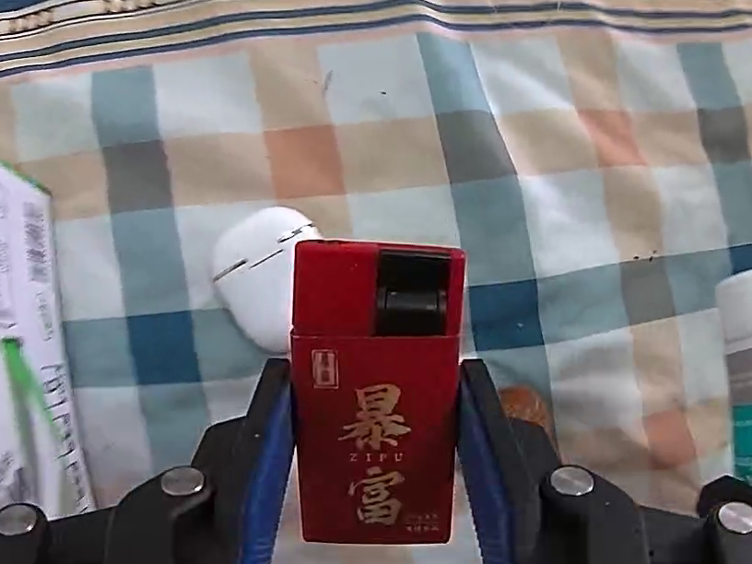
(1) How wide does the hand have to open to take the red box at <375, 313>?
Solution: Approx. 1.3 inches.
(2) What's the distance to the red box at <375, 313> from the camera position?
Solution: Approx. 4.2 inches.
